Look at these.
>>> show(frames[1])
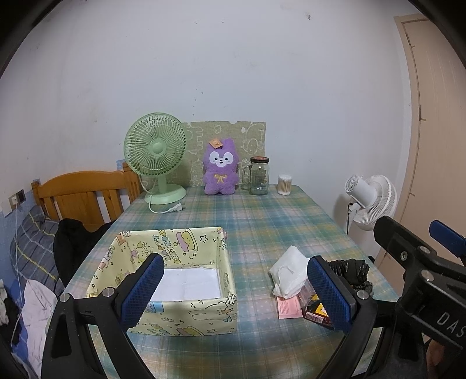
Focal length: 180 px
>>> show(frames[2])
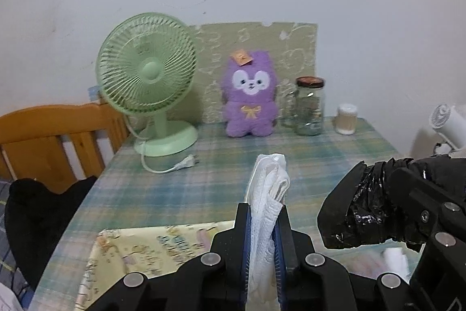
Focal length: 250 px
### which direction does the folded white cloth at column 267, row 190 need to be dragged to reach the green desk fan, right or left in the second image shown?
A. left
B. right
A. left

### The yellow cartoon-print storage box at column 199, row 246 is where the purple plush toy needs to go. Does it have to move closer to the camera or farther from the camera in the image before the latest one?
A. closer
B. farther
A. closer

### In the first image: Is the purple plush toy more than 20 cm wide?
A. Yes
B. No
B. No

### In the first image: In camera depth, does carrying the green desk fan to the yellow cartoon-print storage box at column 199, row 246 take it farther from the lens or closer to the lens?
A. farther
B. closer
B. closer

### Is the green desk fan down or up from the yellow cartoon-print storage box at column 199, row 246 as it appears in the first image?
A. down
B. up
B. up

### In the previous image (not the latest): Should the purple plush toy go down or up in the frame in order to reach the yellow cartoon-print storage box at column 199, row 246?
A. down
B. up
A. down

